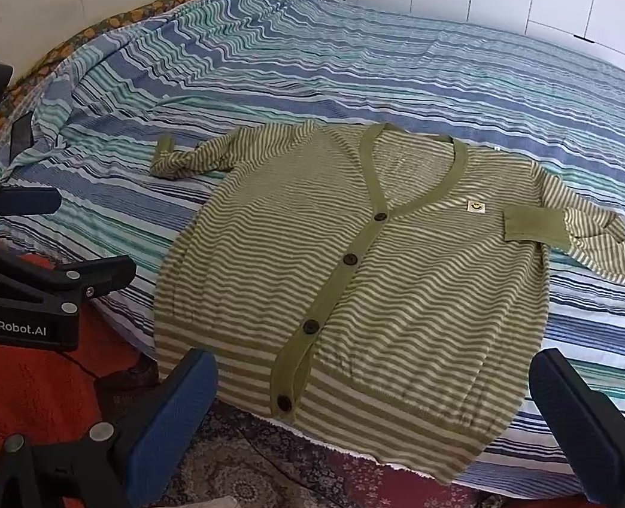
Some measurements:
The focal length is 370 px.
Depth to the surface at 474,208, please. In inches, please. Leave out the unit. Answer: 17.7
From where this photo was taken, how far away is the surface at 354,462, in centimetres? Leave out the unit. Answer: 64.5
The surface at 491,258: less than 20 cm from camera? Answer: No.
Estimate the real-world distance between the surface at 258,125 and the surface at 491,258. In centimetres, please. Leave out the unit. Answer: 47.4
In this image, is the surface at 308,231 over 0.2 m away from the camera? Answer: Yes.
